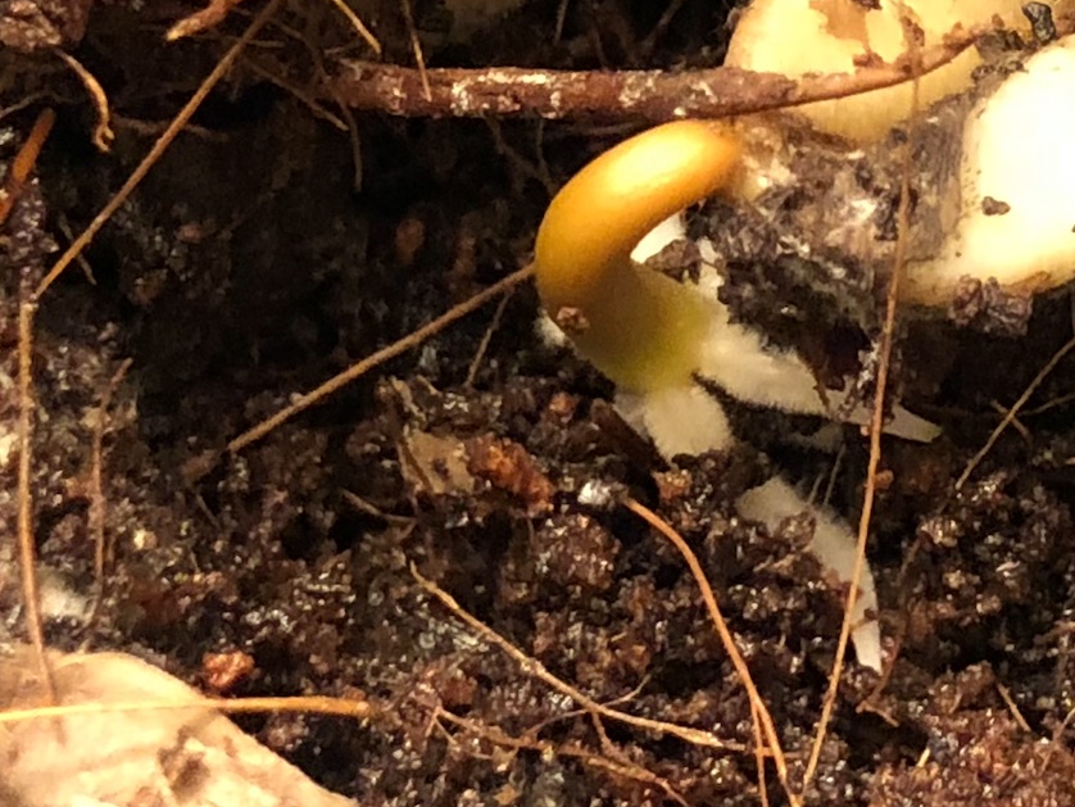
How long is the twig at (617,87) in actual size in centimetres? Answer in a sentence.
It comes to about 2.2 centimetres.
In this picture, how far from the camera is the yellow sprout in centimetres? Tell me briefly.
Depth: 8.8 centimetres.
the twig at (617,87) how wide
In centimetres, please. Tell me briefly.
0.2 centimetres or so.
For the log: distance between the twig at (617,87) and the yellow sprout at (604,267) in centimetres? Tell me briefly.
~0.6 centimetres
